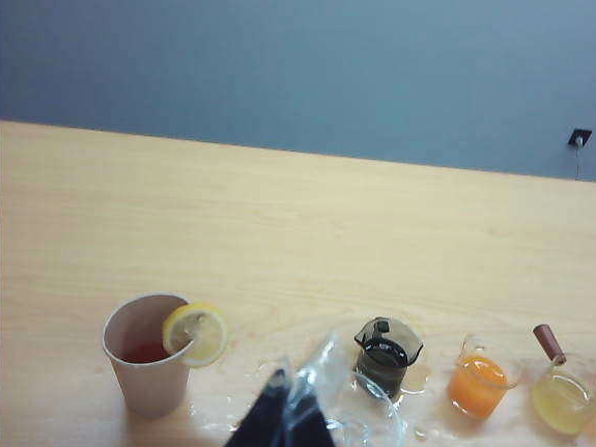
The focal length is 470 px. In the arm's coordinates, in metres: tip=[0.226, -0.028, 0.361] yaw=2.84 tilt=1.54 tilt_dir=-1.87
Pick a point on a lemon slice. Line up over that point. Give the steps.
Lemon slice: at (206, 336)
Where the gripper would land: below the image
Gap right in the image ≈ -0.071 m
Gap up in the image ≈ 0.214 m
Image right, in the arm's axes = (cos(yaw), sin(yaw)) = (cos(2.84), sin(2.84)) = (-0.955, 0.297)
Image up, in the arm's axes = (-sin(yaw), cos(yaw)) = (-0.297, -0.955)
Move = gap right × image right + gap up × image up = -0.071 × (-0.955, 0.297) + 0.214 × (-0.297, -0.955) = (0.004, -0.225) m
Goal = tip + move = (0.226, -0.028) + (0.004, -0.225) = (0.230, -0.253) m
Distance to move = √(0.004² + (-0.225)²) = 0.225 m
Lined up before moving (within 0.02 m)? 0.225 ≥ 0.02, so no
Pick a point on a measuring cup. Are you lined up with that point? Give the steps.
Measuring cup: at (387, 350)
Where the gripper would land: below the image
Gap right in the image ≈ 0.094 m
Gap up in the image ≈ 0.262 m
Image right, in the arm's axes = (cos(yaw), sin(yaw)) = (cos(2.84), sin(2.84)) = (-0.955, 0.297)
Image up, in the arm's axes = (-sin(yaw), cos(yaw)) = (-0.297, -0.955)
Move = gap right × image right + gap up × image up = 0.094 × (-0.955, 0.297) + 0.262 × (-0.297, -0.955) = (-0.168, -0.222) m
Goal = tip + move = (0.226, -0.028) + (-0.168, -0.222) = (0.058, -0.250) m
Distance to move = √((-0.168)² + (-0.222)²) = 0.278 m
Lined up (within 0.02 m)? 0.278 ≥ 0.02, so no
